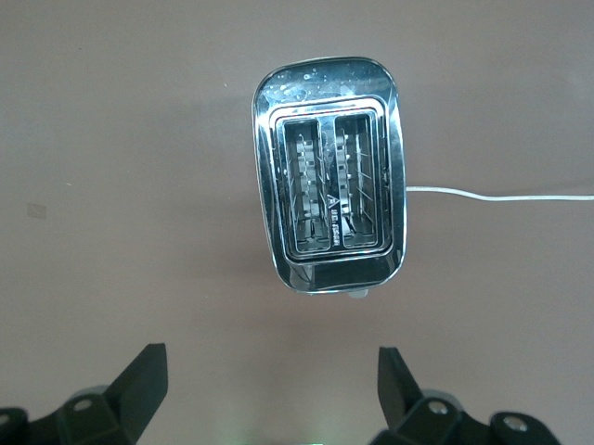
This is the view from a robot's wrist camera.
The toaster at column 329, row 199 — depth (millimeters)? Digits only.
383

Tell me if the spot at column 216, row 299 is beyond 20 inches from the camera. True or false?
true

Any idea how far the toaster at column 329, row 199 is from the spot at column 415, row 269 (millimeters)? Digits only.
284

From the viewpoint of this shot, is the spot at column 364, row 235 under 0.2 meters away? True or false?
false

